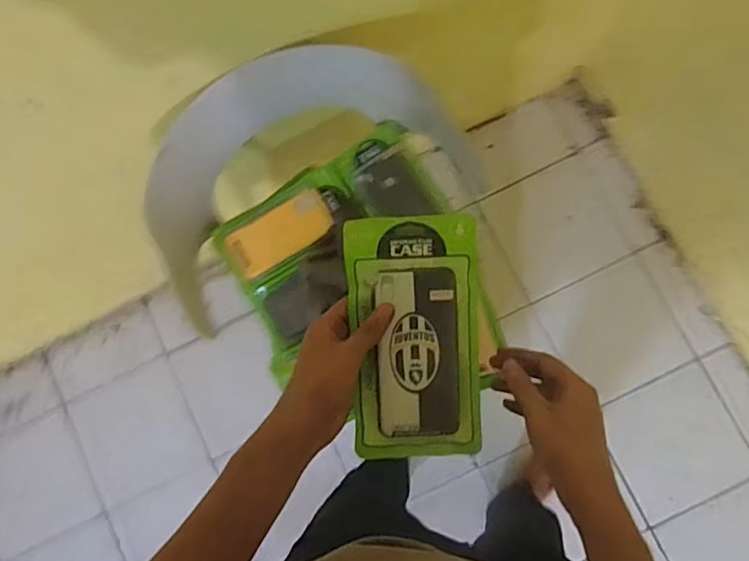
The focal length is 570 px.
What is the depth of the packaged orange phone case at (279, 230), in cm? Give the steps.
Endpoints: (224, 260), (345, 185)
Physical size ≈ 21.7 cm
Apparent size = √((345 - 224)² + (260 - 185)²) = 142 px
Distance = focal length × physical size / apparent size = 570 × 21.7 / 142 = 87.1 cm
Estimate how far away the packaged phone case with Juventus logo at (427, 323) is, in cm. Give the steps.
Endpoints: (407, 217), (421, 455)
Physical size ≈ 20.5 cm
Apparent size = √((421 - 407)² + (455 - 217)²) = 238 px
Distance = focal length × physical size / apparent size = 570 × 20.5 / 238 = 49.1 cm
